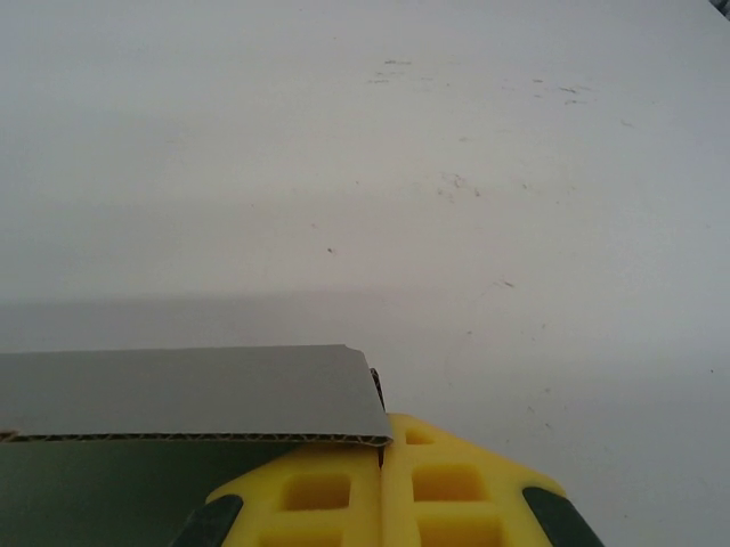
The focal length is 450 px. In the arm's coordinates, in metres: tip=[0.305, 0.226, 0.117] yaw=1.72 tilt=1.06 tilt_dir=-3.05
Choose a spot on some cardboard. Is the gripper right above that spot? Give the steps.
Cardboard: at (305, 393)
Where the gripper would land: (371, 441)
Error right in the image ≈ -0.014 m
Error up in the image ≈ 0.006 m
Image right, in the arm's axes = (cos(yaw), sin(yaw)) = (cos(1.72), sin(1.72)) = (-0.149, 0.989)
Image up, in the arm's axes = (-sin(yaw), cos(yaw)) = (-0.989, -0.149)
Move = error right × image right + error up × image up = -0.014 × (-0.149, 0.989) + 0.006 × (-0.989, -0.149) = (-0.004, -0.015) m
Target = tip + move = (0.305, 0.226) + (-0.004, -0.015) = (0.301, 0.211) m
Distance to move = √((-0.004)² + (-0.015)²) = 0.016 m
Lined up (within 0.02 m)? 0.016 < 0.02, so yes
